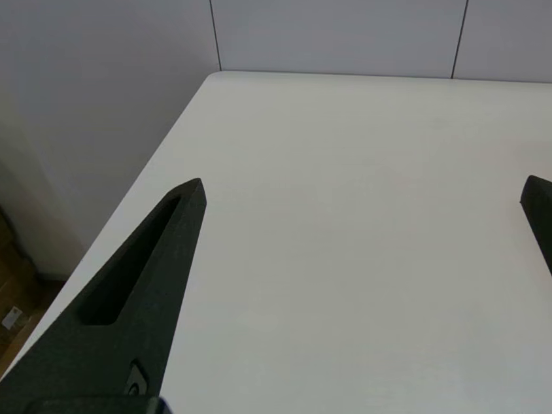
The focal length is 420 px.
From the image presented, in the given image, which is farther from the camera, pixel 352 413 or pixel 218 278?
pixel 218 278

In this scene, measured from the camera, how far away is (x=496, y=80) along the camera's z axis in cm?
64.1

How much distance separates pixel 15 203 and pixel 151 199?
0.69 meters

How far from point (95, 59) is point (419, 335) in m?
0.66

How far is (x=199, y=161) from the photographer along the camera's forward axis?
506 millimetres

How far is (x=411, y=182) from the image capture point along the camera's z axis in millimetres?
457

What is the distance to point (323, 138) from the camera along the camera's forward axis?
533 millimetres

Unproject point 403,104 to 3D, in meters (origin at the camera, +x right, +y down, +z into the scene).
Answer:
(0.187, -0.150, 0.596)

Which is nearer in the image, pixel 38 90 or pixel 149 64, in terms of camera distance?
pixel 149 64

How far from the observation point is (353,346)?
12.37 inches

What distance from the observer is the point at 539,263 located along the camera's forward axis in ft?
1.18

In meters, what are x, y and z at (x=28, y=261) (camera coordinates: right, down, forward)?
(-0.596, 0.133, 1.123)

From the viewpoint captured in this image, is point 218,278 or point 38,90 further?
point 38,90

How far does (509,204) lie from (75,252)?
977 mm

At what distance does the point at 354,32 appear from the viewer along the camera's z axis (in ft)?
2.06

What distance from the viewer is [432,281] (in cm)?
35.4

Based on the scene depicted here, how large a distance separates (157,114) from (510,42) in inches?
23.41

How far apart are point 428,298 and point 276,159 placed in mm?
245

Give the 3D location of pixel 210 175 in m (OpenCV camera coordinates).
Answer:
(-0.071, -0.035, 0.485)

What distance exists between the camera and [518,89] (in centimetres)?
62.0

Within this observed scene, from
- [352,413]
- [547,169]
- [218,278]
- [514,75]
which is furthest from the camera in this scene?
[514,75]

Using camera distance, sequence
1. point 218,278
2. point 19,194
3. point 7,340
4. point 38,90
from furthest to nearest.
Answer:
point 7,340 → point 19,194 → point 38,90 → point 218,278

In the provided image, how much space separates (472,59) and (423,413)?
1.816ft
